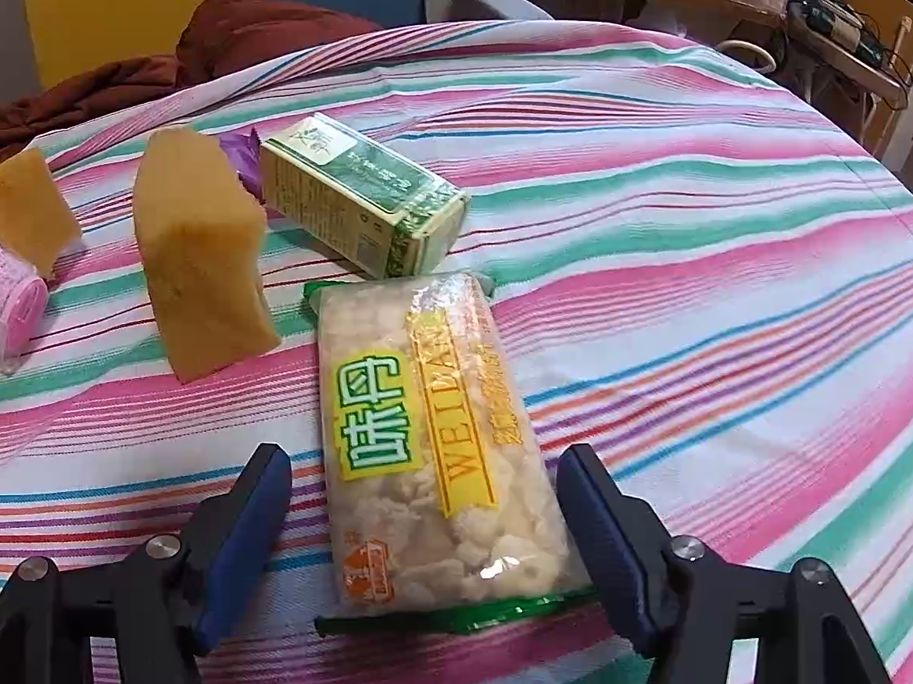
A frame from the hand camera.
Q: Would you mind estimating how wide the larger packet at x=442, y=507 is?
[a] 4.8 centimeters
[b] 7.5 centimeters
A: a
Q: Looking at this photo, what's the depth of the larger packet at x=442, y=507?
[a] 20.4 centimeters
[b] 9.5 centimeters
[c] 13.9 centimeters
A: b
